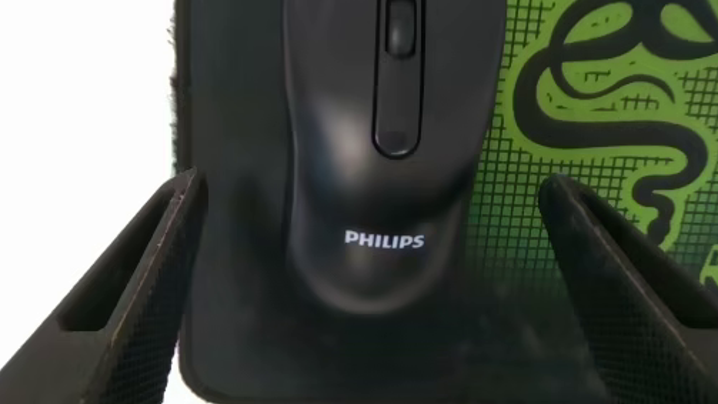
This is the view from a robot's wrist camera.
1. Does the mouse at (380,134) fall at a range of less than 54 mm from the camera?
nope
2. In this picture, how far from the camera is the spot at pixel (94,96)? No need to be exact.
approx. 14 cm
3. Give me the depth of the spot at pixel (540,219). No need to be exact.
approx. 16 cm
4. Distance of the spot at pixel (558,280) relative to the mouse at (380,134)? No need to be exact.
approx. 10 cm
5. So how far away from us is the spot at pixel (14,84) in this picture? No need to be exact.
approx. 13 cm
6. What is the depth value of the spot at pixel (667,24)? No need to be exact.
approx. 15 cm
